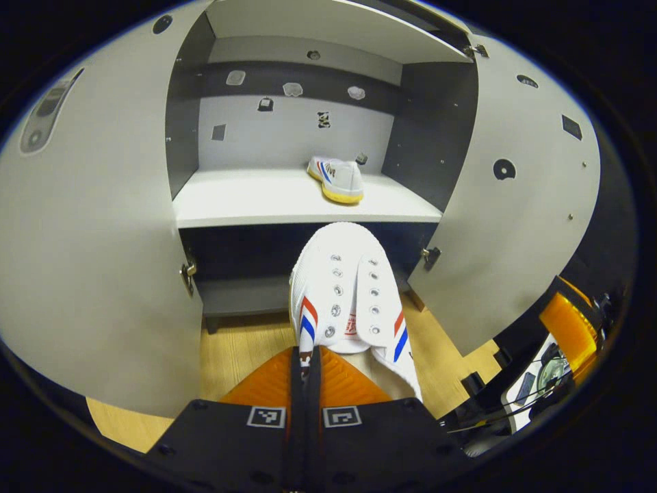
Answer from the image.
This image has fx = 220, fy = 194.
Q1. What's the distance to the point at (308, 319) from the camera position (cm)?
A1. Approx. 13.4cm.

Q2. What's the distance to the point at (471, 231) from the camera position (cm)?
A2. Approx. 33.7cm.

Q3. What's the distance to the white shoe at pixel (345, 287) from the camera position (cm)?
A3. Approx. 15.4cm.

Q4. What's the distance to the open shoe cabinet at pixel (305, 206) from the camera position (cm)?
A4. Approx. 32.7cm.

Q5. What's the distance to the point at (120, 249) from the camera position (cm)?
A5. Approx. 10.5cm.

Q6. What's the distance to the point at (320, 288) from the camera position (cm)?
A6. Approx. 14.8cm.

